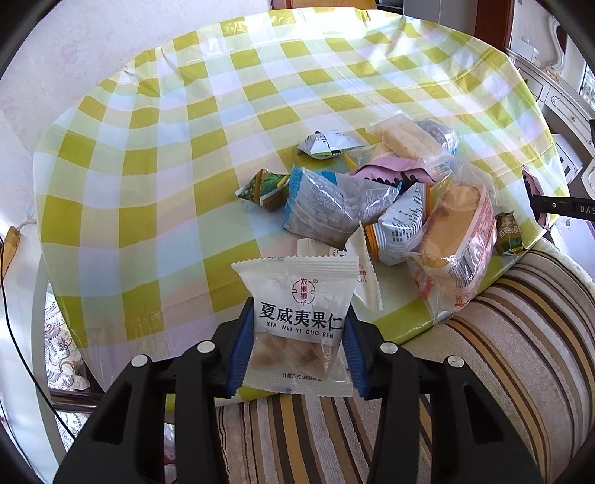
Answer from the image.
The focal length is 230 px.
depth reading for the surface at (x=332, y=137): 22.1 cm
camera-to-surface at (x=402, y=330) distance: 16.2 cm
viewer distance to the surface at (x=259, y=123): 30.7 cm
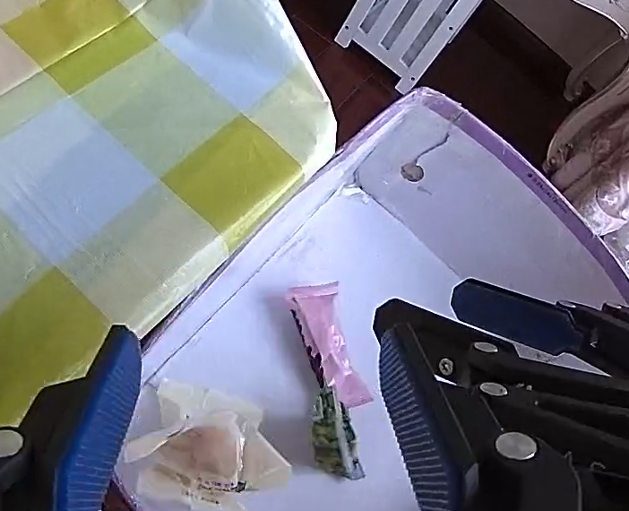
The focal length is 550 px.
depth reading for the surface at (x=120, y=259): 19.2 cm
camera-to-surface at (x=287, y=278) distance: 37.9 cm
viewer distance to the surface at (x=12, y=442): 7.1 cm
